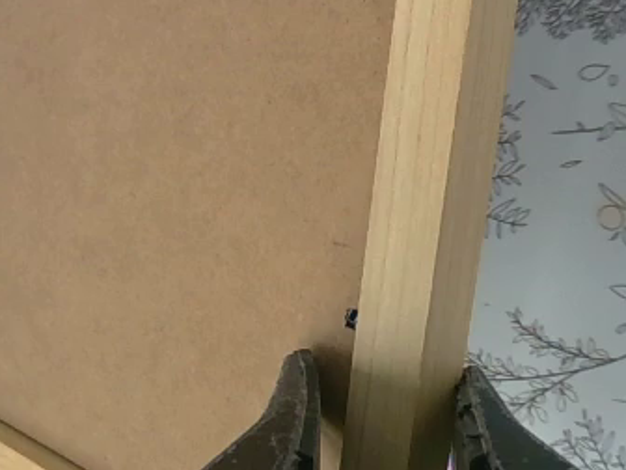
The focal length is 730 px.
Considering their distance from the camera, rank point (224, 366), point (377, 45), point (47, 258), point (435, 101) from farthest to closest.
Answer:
point (47, 258) → point (224, 366) → point (377, 45) → point (435, 101)

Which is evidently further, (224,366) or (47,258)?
(47,258)

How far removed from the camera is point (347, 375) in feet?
0.502

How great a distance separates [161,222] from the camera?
0.627 feet

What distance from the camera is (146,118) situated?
7.54 inches

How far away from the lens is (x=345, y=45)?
0.503 ft

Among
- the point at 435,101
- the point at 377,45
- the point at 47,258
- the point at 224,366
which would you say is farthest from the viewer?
the point at 47,258

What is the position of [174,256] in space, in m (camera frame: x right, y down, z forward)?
(-0.034, 0.006, 0.189)

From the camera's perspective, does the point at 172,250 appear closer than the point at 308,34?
No

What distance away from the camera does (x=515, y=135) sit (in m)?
0.227

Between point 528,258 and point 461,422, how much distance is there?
0.395 ft

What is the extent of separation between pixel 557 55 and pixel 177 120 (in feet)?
0.380

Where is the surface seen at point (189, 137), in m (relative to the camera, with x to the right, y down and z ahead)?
(-0.029, -0.023, 0.183)

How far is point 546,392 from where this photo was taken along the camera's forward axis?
225 millimetres

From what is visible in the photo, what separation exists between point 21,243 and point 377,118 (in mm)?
128

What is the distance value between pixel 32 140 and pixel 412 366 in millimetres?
143

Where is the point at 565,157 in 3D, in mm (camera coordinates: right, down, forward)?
(78, -24, 220)

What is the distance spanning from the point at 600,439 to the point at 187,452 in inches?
4.98

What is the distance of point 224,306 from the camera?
180mm

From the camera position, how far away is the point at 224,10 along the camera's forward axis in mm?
172

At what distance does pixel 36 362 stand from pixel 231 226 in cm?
8.9

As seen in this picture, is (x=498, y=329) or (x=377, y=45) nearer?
(x=377, y=45)

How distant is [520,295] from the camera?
8.96 inches
